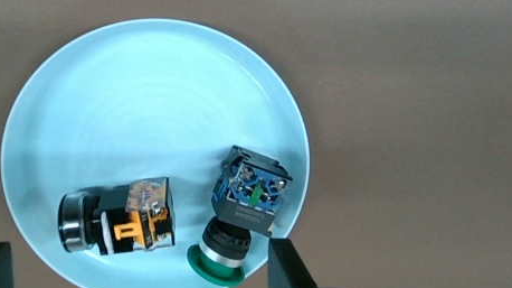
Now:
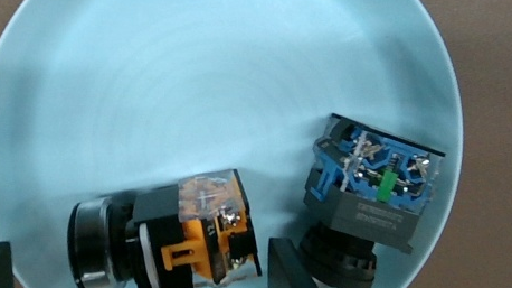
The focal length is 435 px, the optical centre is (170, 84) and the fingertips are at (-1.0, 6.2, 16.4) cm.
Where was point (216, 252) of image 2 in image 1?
[147, 230]
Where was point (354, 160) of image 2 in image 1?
[235, 181]
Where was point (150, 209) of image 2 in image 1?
[109, 202]
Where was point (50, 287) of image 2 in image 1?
[46, 244]
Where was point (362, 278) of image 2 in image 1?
[238, 250]
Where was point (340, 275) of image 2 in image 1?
[225, 248]
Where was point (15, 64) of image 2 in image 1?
[27, 106]
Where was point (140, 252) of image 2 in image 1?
[100, 228]
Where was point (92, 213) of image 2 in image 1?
[73, 201]
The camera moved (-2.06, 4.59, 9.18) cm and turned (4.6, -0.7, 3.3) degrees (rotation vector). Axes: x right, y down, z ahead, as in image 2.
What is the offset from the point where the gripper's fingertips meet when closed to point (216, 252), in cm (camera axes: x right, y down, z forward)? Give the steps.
In image 1: (147, 230)
Lens distortion: small
Corrected for the turn = (147, 230) rotated by (-4.6, 0.7, -3.3) degrees = (161, 271)
Shift in x = 161 - 216 = -55 px
Pixels from centre = 161 - 170 = -9 px
Depth = (focal length × move right - pixels from centre × move ahead) / shift = (435 × (-2.06) - (-9) × 9.18) / (-55) = (-896.1 - (-82.62)) / (-55) = -813.48 / (-55) = 14.8 cm
Right of the camera = (x - centre x) × depth / focal length = (216 - 170) × 14.8 / 435 = 1.6 cm
Down from the camera = (y - centre y) × depth / focal length = (252 - 84) × 14.8 / 435 = 5.7 cm
From the fingertips = (right, down, depth) - fingertips = (1.6, 5.7, 14.8) - (-1.0, 6.2, 16.4) = (2.6, -0.5, -1.6) cm
Would closing now pinch that exact spot? maybe
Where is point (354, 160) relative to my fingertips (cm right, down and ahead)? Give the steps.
In image 1: (235, 181)
Lens distortion: small
Corrected for the turn = (235, 181) rotated by (-4.6, 0.7, -3.3) degrees = (249, 214)
Shift in x = 249 - 354 = -105 px
Pixels from centre = 249 - 170 = 79 px
Depth = (focal length × move right - pixels from centre × move ahead) / shift = (435 × (-2.06) - 79 × 9.18) / (-105) = (-896.1 - 725.22) / (-105) = -1621.32 / (-105) = 15.4 cm
Right of the camera = (x - centre x) × depth / focal length = (354 - 170) × 15.4 / 435 = 6.5 cm
Down from the camera = (y - centre y) × depth / focal length = (160 - 84) × 15.4 / 435 = 2.7 cm
From the fingertips = (right, down, depth) - fingertips = (6.5, 2.7, 15.4) - (-1.0, 6.2, 16.4) = (7.5, -3.5, -1.0) cm
Would closing now pinch that exact spot? no
